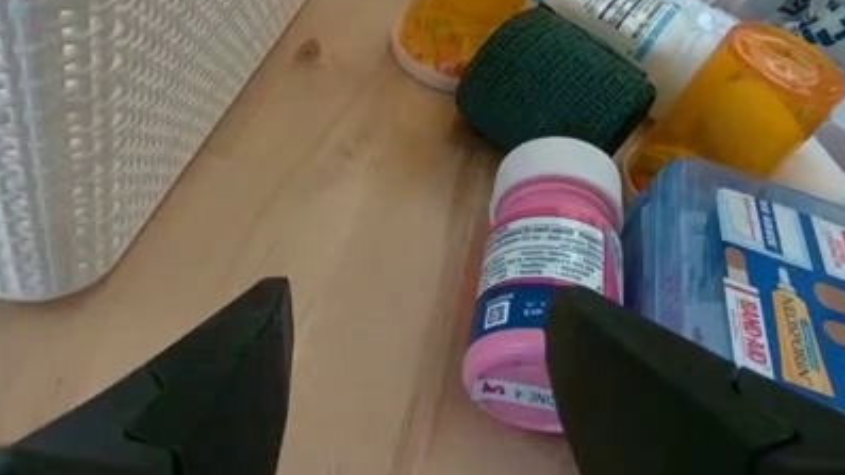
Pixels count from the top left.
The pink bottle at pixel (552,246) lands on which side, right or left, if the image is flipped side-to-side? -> left
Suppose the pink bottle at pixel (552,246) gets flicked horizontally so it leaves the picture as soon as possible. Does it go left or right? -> right
